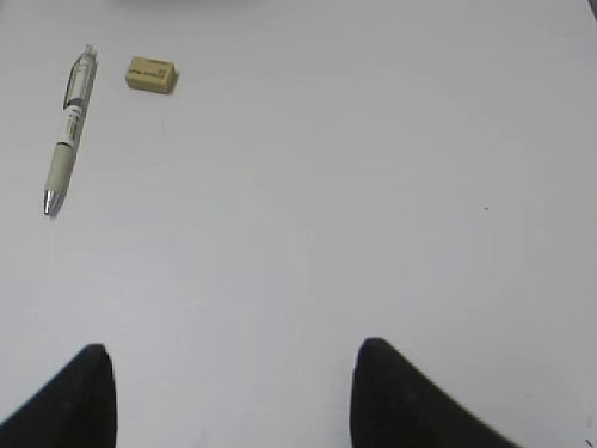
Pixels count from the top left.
The yellow eraser block near (147, 74) is approximately 0.02 m in width.
The z-distance from the camera to the white pen near (84, 71) is 0.43 m.
Measured end to end, the yellow eraser block near (147, 74) is approximately 0.03 m.
